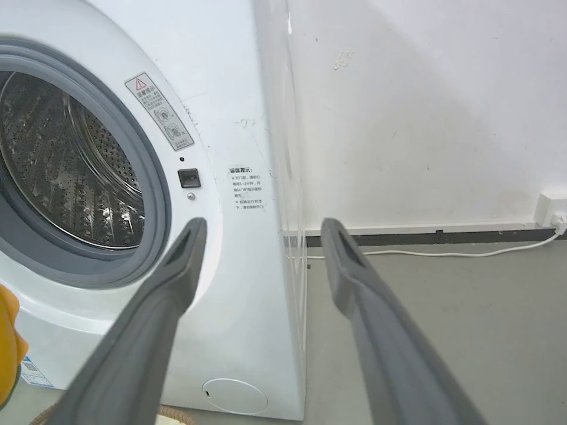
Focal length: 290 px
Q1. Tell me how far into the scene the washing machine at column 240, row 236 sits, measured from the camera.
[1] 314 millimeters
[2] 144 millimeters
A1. 1

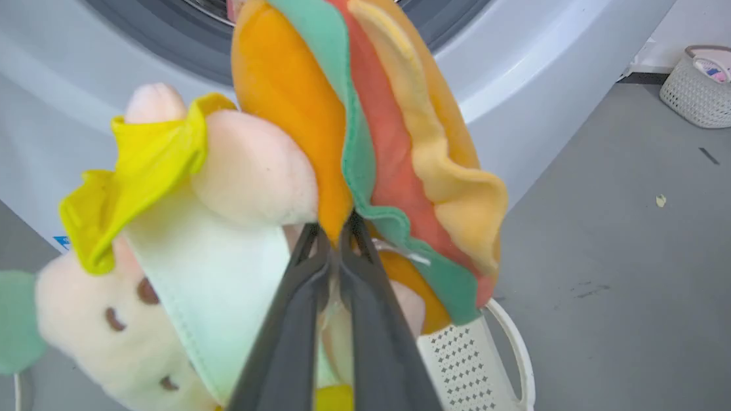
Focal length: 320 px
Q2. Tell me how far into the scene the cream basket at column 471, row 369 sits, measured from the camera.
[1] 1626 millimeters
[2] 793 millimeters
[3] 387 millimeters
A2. 3

